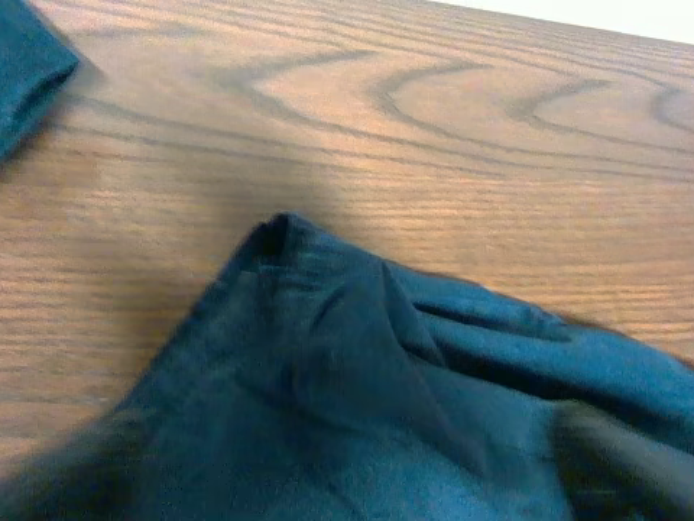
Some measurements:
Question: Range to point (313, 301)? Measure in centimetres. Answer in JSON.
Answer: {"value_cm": 21.0}

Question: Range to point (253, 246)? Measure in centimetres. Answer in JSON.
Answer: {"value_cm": 23.0}

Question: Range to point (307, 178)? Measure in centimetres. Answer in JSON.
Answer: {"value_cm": 25.8}

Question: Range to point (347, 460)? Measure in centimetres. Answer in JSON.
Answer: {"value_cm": 19.1}

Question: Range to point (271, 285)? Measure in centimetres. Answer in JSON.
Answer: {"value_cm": 21.3}

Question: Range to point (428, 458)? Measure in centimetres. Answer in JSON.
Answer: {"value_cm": 19.8}

